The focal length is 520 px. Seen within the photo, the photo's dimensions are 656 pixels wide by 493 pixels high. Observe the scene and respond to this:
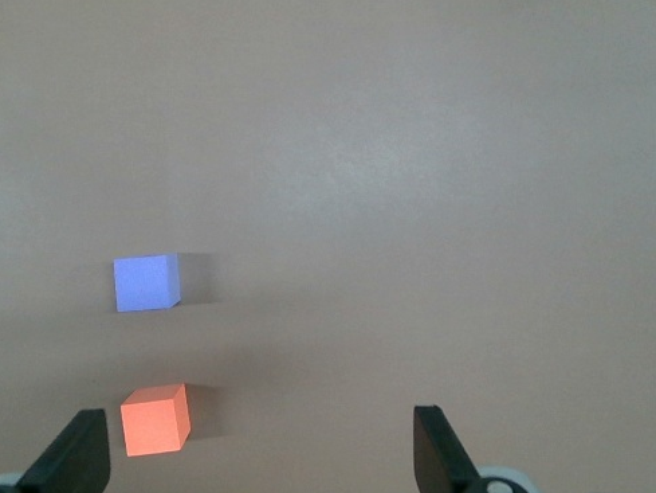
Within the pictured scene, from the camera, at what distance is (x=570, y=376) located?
67.5cm

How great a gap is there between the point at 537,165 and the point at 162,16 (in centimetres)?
49.7

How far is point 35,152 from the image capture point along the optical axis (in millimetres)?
614

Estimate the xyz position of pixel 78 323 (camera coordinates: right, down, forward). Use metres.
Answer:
(-0.312, 0.096, 0.632)

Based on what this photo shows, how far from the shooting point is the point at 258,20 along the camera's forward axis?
0.621m

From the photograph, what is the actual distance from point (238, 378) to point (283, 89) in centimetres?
36.2

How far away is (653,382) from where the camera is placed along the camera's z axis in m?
0.682

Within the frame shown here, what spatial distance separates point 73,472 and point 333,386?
55.2 cm

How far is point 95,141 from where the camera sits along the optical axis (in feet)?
2.027

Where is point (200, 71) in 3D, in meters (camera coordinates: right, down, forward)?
(-0.157, -0.214, 0.621)

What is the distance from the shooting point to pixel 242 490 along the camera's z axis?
660mm

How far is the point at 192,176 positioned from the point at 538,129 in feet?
1.417

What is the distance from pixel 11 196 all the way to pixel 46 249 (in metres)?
0.078

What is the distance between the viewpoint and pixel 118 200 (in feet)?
2.050

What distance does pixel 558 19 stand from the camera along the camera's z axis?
0.645 meters

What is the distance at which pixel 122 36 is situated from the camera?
612 millimetres

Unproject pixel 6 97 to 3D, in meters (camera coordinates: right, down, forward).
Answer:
(-0.398, -0.184, 0.607)

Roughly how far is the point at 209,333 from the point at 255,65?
1.104 ft
